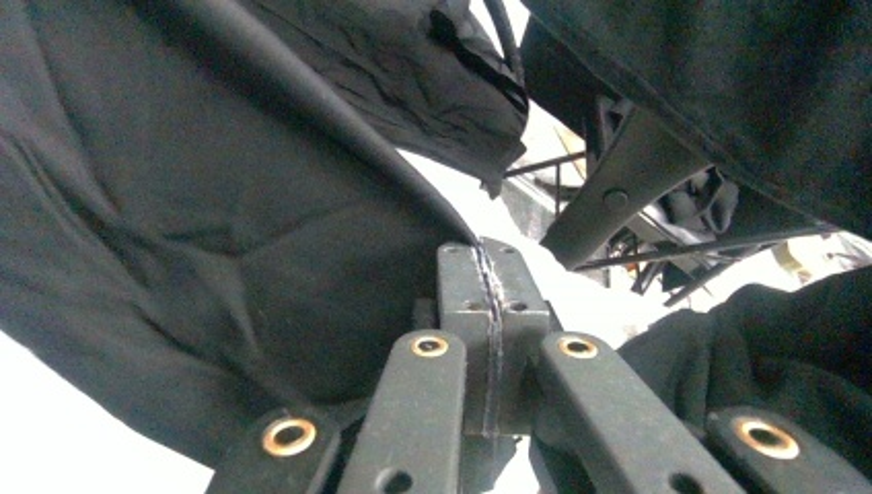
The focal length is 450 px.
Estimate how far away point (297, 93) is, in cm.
15.2
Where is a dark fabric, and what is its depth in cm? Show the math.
Location: (219, 252)
Edge pixels: (68, 377), (252, 97)
Size in the image = √((252 - 68)² + (377 - 97)²) = 335 px
Real size ≈ 9.8 cm
Distance from the camera = focal length · real size / size in the image = 450 · 9.8 / 335 = 13.2 cm
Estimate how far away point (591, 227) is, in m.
0.513
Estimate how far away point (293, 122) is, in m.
0.158
